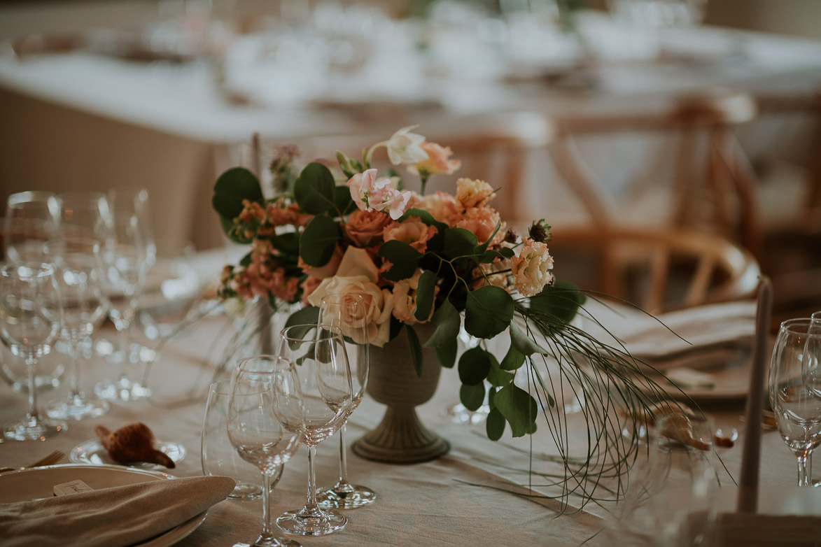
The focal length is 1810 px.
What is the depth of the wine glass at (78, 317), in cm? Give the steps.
Endpoints: (78, 238), (77, 419)
Actual span: about 21.4 cm
Span in pixels = sqrt((78 - 77)^2 + (419 - 238)^2) = 181 px
Distance = focal length * actual span / span in pixels = 1810 * 21.4 / 181 = 214.0 cm
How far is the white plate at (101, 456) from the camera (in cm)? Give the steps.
Endpoints: (70, 451), (185, 457)
Actual span: about 12.8 cm
Span in pixels = sqrt((185 - 70)^2 + (457 - 451)^2) = 115 px
Distance = focal length * actual span / span in pixels = 1810 * 12.8 / 115 = 201.5 cm
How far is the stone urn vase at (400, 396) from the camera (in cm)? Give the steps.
Endpoints: (401, 329), (401, 464)
Actual span: about 14.9 cm
Span in pixels = 464 - 329 = 135 px
Distance = focal length * actual span / span in pixels = 1810 * 14.9 / 135 = 199.8 cm
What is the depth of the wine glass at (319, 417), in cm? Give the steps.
Endpoints: (316, 324), (313, 535)
Actual span: about 21.2 cm
Span in pixels = sqrt((316 - 313)^2 + (535 - 324)^2) = 211 px
Distance = focal length * actual span / span in pixels = 1810 * 21.2 / 211 = 181.9 cm
